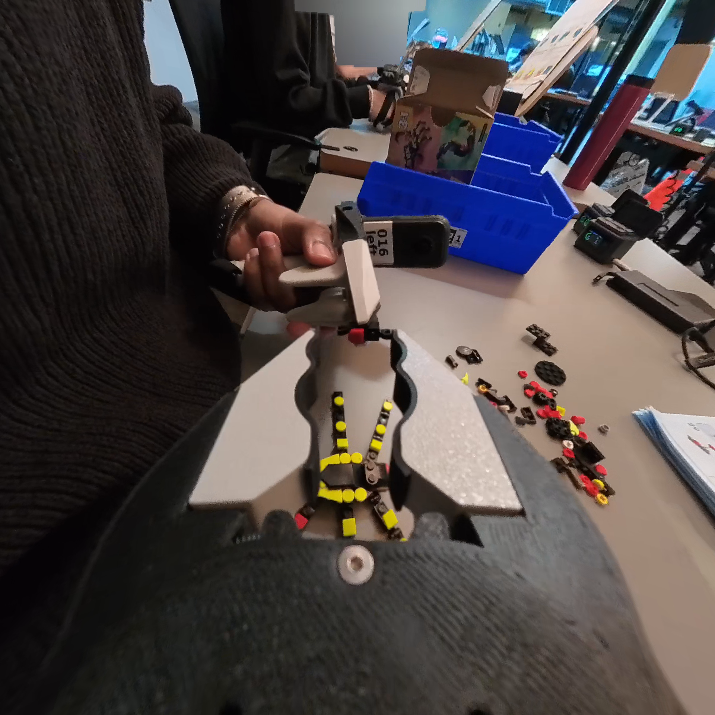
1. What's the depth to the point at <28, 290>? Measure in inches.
5.3 inches
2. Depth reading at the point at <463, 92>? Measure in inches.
17.3 inches
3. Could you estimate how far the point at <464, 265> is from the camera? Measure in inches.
18.3 inches
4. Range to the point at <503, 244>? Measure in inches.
17.5 inches
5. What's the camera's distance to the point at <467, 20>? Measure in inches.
172.4 inches
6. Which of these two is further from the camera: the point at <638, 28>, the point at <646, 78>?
the point at <638, 28>
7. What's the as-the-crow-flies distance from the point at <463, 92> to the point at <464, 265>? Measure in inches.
9.7 inches
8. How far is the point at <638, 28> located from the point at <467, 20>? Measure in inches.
200.5 inches
